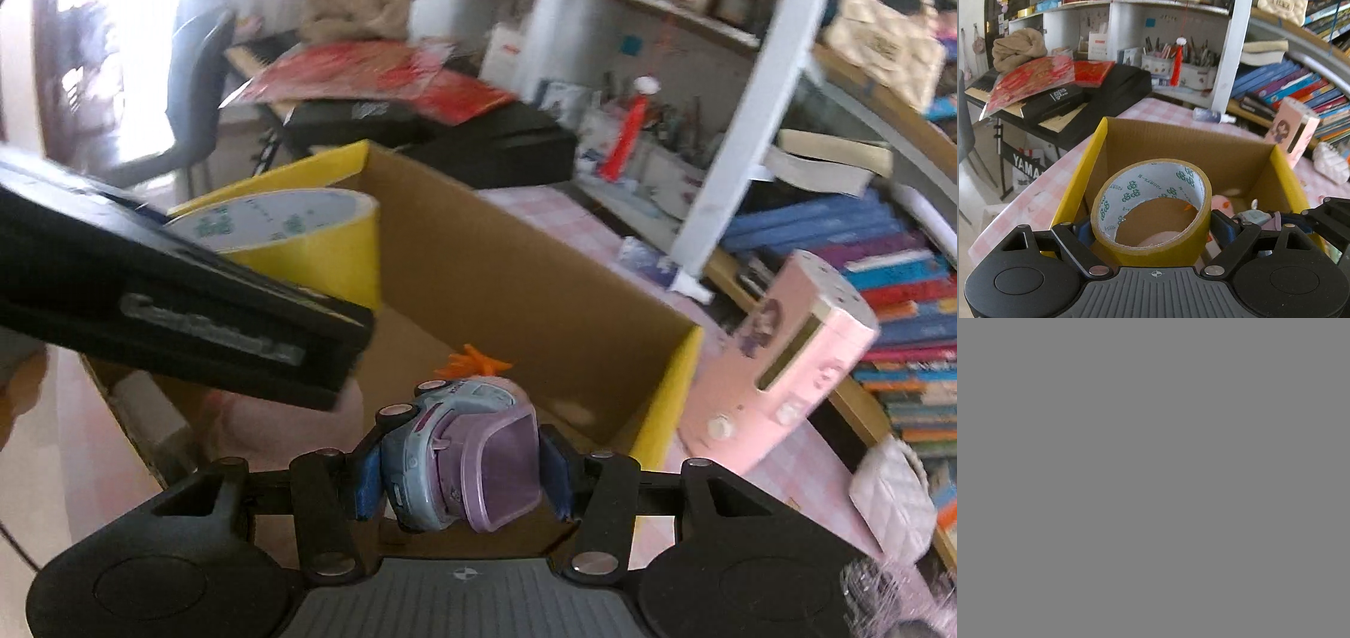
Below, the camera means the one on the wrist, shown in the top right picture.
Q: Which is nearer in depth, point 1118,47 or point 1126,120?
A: point 1126,120
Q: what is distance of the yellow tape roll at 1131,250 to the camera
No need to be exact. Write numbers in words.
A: four inches
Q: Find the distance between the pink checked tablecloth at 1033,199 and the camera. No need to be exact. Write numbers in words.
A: ten inches
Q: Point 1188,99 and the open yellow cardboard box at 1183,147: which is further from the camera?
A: point 1188,99
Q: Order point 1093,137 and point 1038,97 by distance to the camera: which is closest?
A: point 1093,137
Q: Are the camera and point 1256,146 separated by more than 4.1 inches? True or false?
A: true
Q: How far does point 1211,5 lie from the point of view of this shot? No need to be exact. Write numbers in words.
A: seventeen inches
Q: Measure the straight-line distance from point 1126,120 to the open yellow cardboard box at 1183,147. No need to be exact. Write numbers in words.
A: three inches
